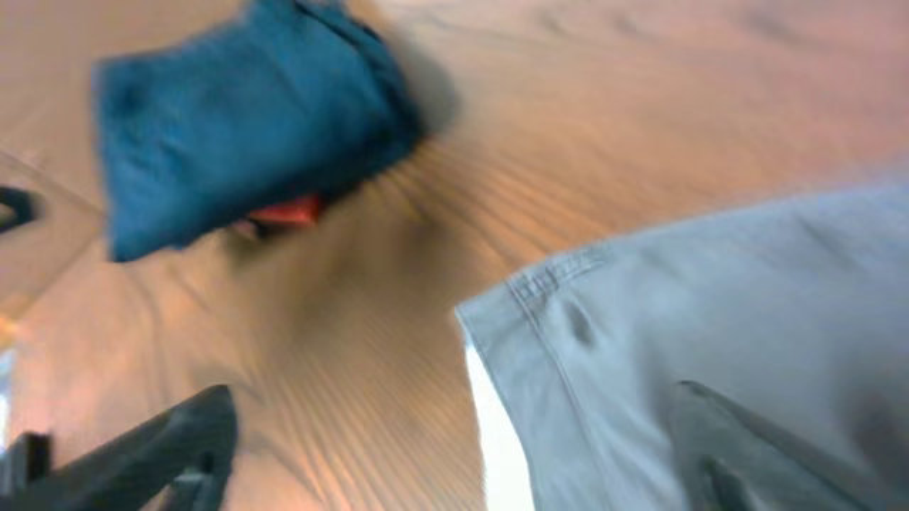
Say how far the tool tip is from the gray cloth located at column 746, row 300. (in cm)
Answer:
18.7cm
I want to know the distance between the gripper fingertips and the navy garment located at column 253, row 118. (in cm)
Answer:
35.7cm
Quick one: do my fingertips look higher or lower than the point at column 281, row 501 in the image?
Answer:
higher
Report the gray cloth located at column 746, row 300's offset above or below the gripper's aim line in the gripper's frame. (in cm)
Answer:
down: 3.9cm
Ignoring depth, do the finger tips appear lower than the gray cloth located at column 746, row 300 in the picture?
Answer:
yes
